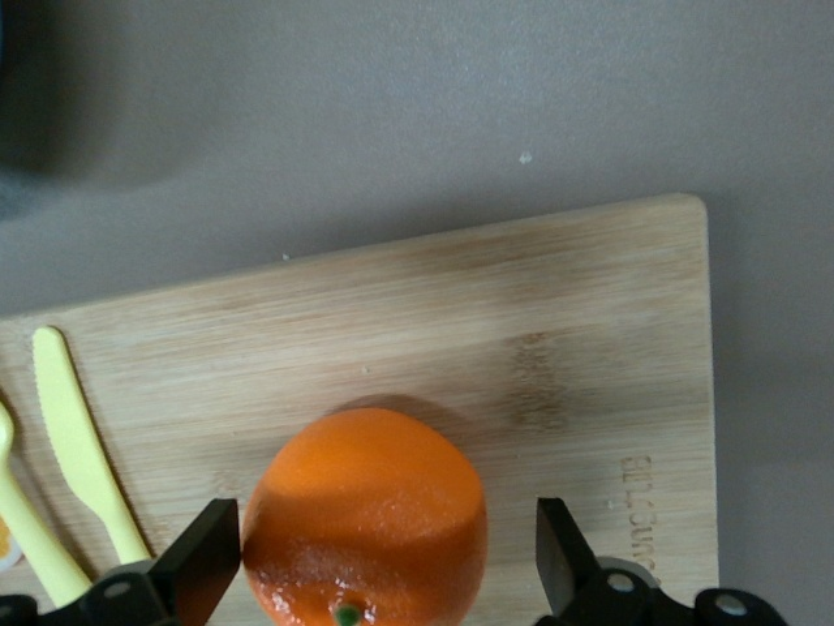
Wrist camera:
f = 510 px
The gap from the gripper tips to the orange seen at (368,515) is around 1.3 in.
